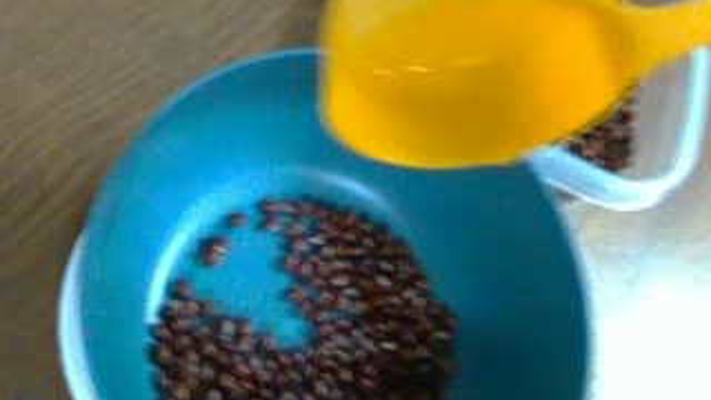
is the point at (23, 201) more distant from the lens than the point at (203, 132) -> yep
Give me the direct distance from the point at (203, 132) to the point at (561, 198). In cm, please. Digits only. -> 21.7
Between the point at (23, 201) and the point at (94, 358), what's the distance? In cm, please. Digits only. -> 12.4
